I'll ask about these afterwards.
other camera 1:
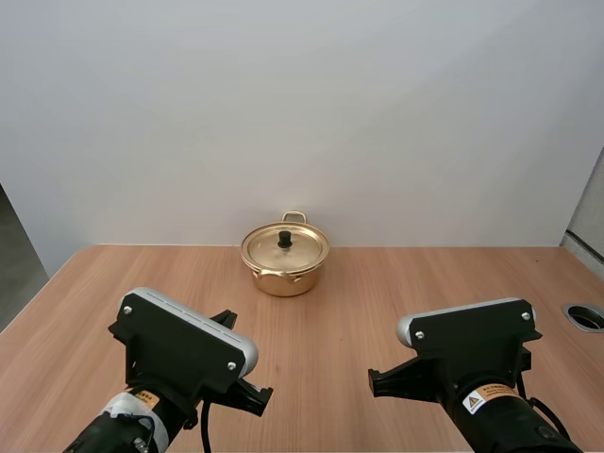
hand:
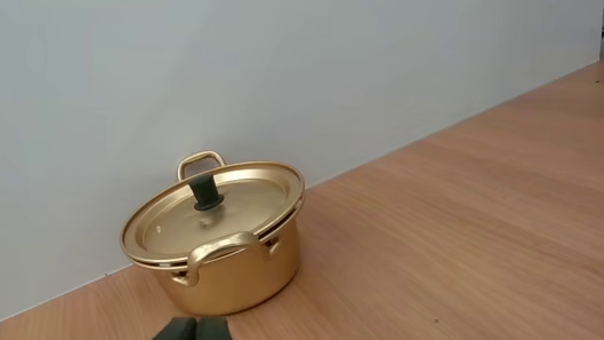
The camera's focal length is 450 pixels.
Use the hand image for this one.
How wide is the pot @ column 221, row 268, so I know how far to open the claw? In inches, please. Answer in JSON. {"estimate_in": 6.4}
